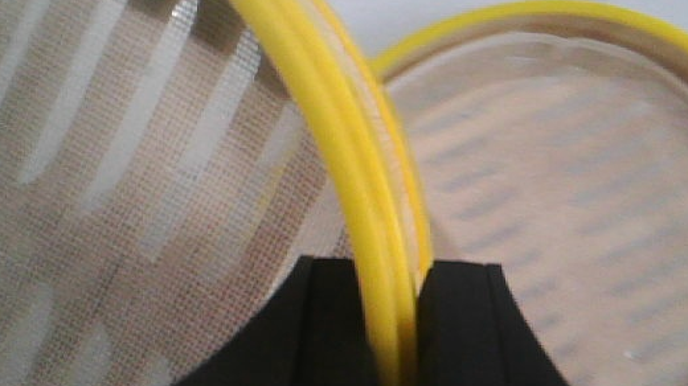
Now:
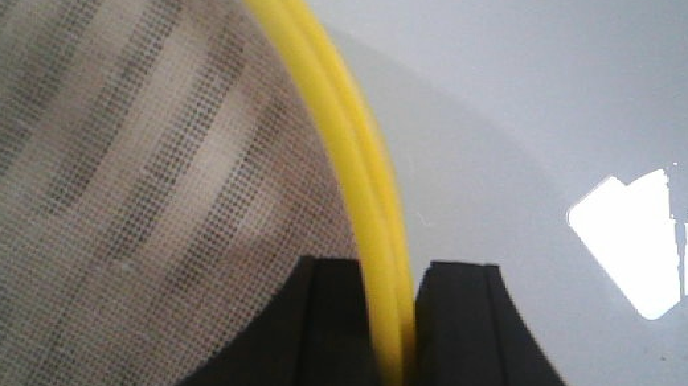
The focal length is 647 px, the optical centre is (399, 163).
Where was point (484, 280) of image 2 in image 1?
on the gripper
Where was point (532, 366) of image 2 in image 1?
on the gripper
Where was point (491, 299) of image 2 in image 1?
on the gripper
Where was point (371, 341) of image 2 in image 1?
on the gripper
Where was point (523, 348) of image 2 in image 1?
on the gripper
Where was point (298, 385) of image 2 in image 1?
on the gripper
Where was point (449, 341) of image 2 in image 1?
on the gripper
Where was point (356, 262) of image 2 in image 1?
on the gripper
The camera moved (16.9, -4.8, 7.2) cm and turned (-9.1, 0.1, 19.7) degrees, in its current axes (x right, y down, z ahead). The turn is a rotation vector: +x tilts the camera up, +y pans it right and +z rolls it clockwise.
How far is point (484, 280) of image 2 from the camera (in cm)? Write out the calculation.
Match in image 1: it moves with the camera, so can't triangulate
Depth by eye ≈ 10.8 cm
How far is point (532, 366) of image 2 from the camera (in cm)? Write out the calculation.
Match in image 1: it moves with the camera, so can't triangulate
Depth by eye ≈ 8.7 cm
